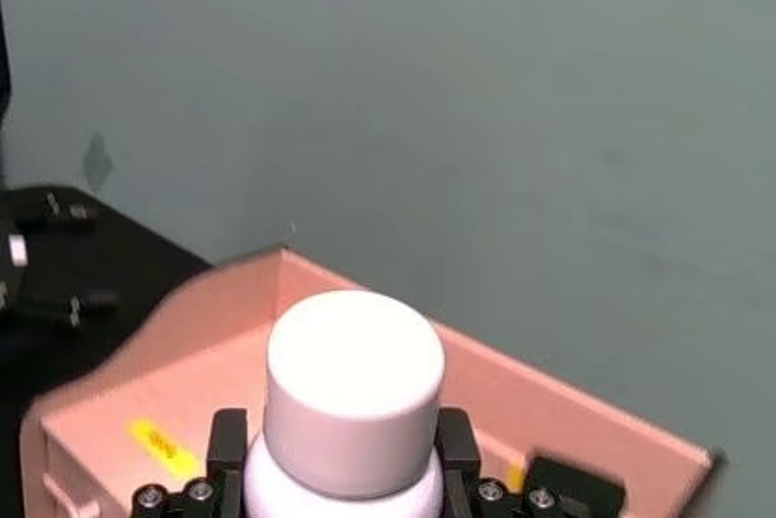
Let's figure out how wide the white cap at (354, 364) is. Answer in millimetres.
31mm.
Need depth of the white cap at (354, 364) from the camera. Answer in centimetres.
13.5cm.
